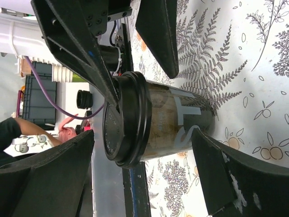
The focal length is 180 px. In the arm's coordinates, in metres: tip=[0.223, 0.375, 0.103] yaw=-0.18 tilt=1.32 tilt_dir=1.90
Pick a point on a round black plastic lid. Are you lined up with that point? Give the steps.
Round black plastic lid: at (124, 119)
Where the gripper would land if lowered vertically: (143, 133)
Gap right in the picture ≈ 0.013 m, after correcting for the viewing angle (in raw pixels, the point is left of the landing spot)
Gap up in the picture ≈ 0.009 m
Picture right, in the arm's axes = (cos(yaw), sin(yaw)) = (cos(-0.18), sin(-0.18)) = (0.984, -0.179)
Picture up, in the arm's axes = (-sin(yaw), cos(yaw)) = (0.179, 0.984)
Move = gap right * picture right + gap up * picture up = 0.013 * (0.984, -0.179) + 0.009 * (0.179, 0.984) = (0.014, 0.007) m
Goal = tip + move = (0.223, 0.375) + (0.014, 0.007) = (0.237, 0.382) m
Distance to move = sqrt(0.014^2 + 0.007^2) = 0.016 m
Lined up (within 0.02 m)? 0.016 < 0.02, so yes
